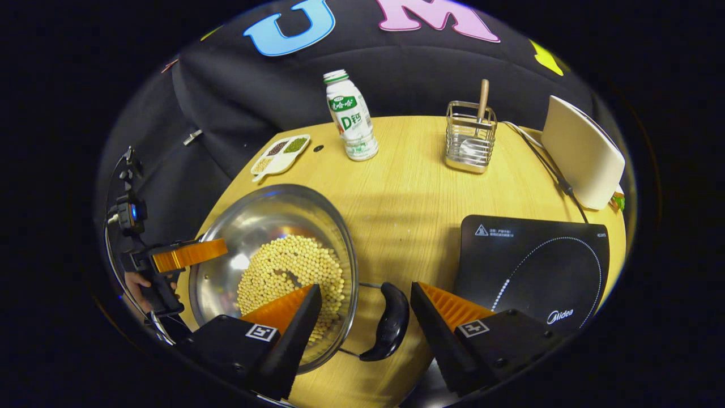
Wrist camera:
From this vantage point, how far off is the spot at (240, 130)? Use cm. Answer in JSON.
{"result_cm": 56}
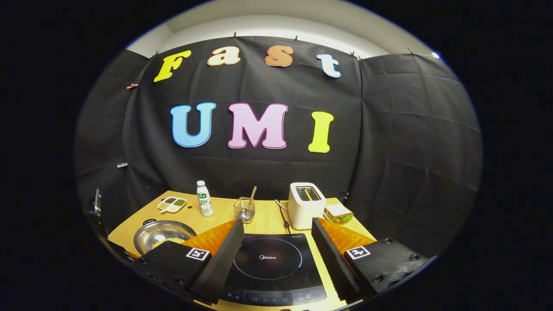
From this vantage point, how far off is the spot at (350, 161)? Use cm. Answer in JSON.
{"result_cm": 102}
